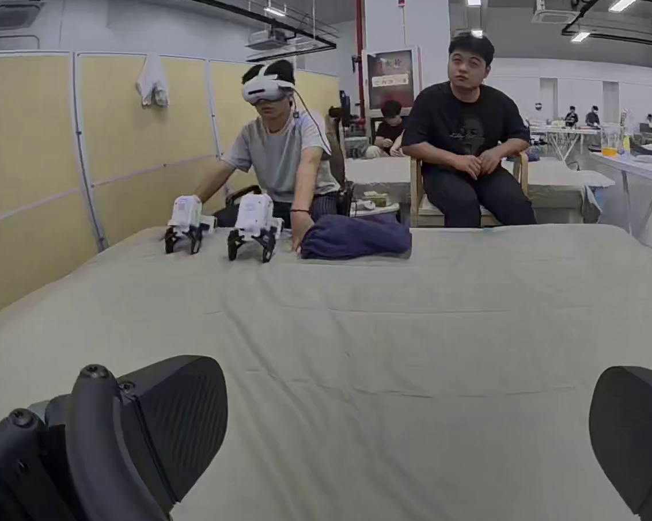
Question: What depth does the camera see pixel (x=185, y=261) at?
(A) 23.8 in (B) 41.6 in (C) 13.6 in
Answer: B

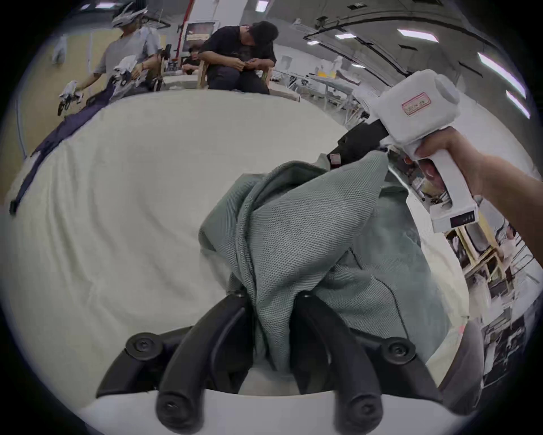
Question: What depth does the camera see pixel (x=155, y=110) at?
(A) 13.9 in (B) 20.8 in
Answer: A

